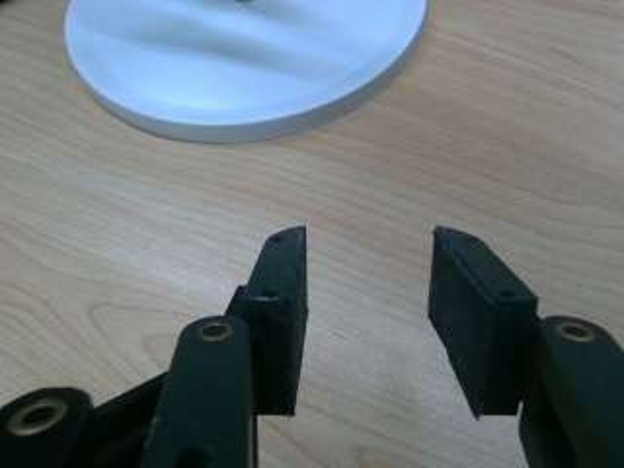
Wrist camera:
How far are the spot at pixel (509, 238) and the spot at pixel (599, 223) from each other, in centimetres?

approx 4.0 centimetres

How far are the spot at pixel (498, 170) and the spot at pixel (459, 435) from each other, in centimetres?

approx 11.5 centimetres

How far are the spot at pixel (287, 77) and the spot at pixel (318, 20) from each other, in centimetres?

approx 4.6 centimetres

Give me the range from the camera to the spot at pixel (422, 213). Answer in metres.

0.182 metres or so.

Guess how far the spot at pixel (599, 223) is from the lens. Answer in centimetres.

Close to 17.2 centimetres.

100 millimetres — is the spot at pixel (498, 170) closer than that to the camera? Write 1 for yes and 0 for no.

0

